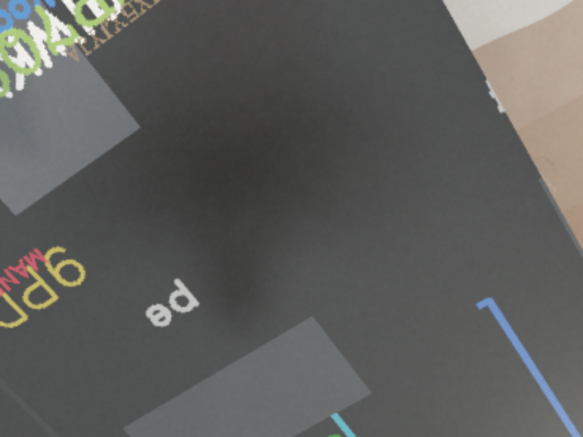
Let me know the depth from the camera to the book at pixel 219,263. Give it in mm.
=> Depth: 176 mm.
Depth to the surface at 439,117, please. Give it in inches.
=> Close to 6.5 in.
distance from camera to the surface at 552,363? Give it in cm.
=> Approximately 19.3 cm.
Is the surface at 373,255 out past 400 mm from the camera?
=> no
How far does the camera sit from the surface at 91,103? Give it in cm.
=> It's roughly 15.9 cm from the lens.
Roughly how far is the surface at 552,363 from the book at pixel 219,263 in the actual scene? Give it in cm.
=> About 8.2 cm, straight-line.
